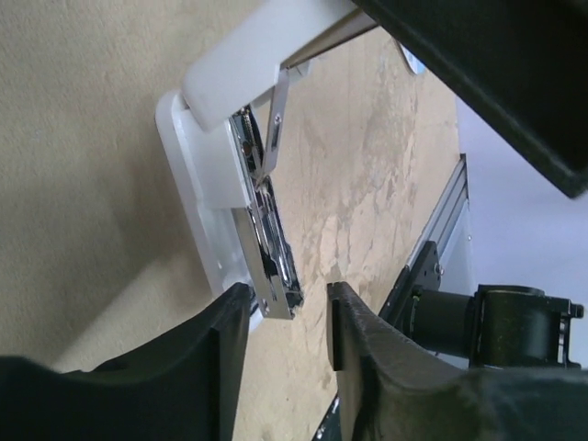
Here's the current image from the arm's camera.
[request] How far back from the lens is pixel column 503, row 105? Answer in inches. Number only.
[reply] 2.9
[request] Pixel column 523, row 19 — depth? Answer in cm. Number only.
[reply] 7.1
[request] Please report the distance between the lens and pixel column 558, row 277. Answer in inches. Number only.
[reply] 24.5
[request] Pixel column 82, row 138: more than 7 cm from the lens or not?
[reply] yes
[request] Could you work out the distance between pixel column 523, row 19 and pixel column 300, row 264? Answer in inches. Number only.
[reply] 8.0
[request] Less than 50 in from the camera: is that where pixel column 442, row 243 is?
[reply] yes
